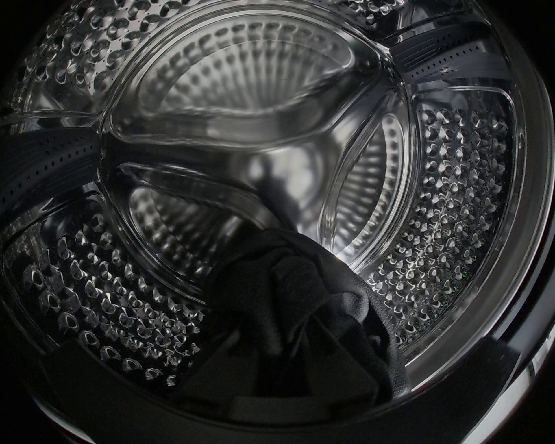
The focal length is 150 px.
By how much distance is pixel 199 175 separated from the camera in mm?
154

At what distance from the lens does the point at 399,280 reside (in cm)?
20.5

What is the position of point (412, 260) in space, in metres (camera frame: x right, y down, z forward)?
(0.233, 0.069, 0.201)

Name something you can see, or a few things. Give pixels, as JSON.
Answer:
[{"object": "drum", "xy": [451, 191]}]

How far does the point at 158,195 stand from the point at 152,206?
0.022 metres

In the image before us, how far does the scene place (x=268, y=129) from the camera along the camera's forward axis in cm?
14.1

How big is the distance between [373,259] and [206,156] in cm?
33.2

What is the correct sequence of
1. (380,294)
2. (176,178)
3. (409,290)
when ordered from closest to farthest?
(176,178)
(409,290)
(380,294)

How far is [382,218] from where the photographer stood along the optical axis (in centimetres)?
26.8

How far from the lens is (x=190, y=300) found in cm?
20.8

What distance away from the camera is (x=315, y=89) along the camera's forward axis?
0.132 m

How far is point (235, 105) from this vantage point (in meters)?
0.130

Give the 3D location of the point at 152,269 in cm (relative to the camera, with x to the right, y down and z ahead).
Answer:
(-18.9, 7.4, 18.1)

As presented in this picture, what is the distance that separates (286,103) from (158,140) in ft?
0.481

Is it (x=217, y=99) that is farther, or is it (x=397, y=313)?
(x=397, y=313)

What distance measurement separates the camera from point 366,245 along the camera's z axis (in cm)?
27.8

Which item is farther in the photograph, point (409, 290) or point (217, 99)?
point (409, 290)

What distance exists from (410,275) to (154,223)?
16.29 inches
